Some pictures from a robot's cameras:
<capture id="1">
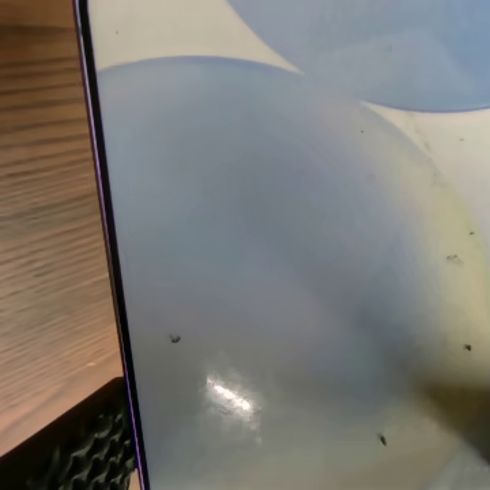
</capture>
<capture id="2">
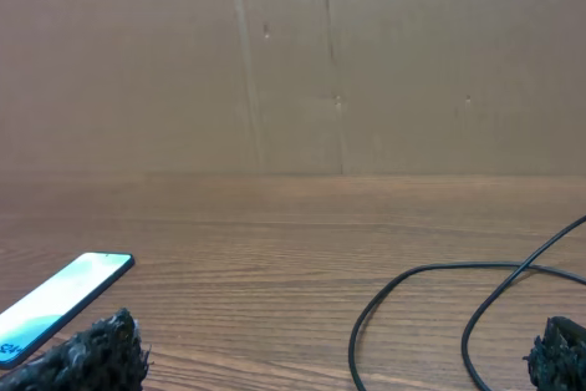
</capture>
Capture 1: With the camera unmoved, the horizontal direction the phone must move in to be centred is left.
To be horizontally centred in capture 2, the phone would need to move right.
